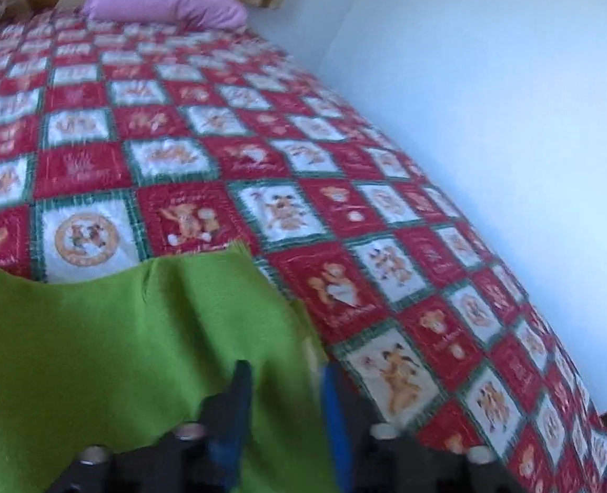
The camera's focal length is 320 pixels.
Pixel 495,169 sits 43.9 inches from the camera.
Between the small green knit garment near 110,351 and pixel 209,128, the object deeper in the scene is pixel 209,128.
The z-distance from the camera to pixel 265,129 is 17.4 inches.
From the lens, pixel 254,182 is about 13.2 inches away.
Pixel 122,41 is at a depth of 21.6 inches.
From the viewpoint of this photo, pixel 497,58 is 38.3 inches away.
